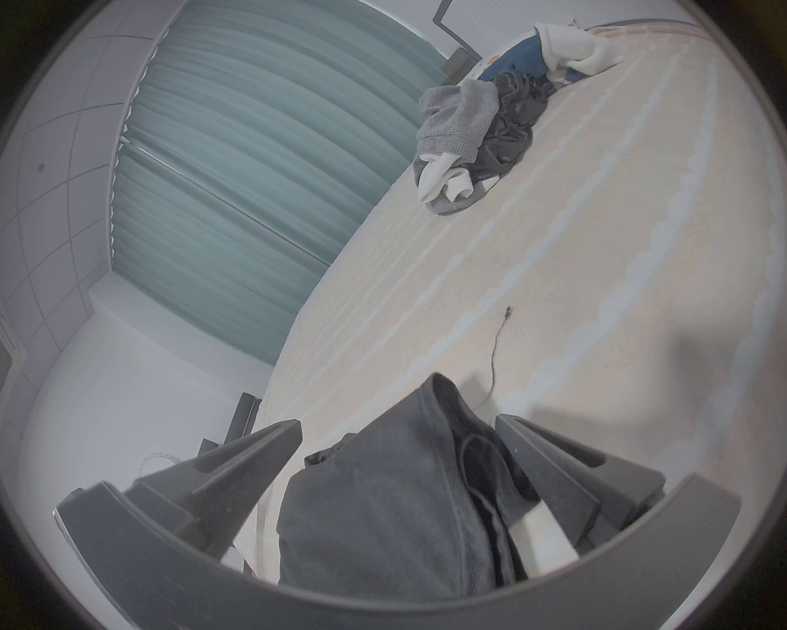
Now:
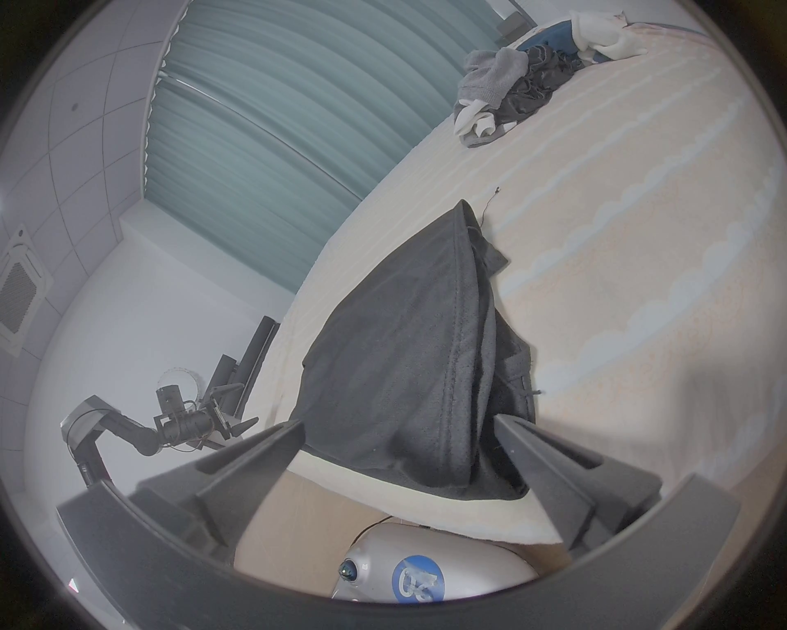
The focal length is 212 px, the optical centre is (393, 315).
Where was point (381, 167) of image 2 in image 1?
[344, 229]
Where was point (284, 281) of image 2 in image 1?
[259, 354]
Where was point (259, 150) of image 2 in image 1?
[220, 222]
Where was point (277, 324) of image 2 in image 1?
[257, 400]
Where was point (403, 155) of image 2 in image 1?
[365, 214]
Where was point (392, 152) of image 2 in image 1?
[353, 212]
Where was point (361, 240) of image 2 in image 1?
[327, 331]
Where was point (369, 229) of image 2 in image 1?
[334, 318]
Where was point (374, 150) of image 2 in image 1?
[334, 213]
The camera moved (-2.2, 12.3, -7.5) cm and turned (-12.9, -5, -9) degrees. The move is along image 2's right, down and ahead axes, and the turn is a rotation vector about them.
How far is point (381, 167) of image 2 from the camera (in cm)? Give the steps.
Match in image 1: (344, 229)
Lens distortion: too large to triangulate
Estimated depth ≈ 142.6 cm
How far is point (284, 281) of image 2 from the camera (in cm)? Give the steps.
Match in image 1: (259, 354)
Lens distortion: too large to triangulate
Estimated depth ≈ 252.5 cm
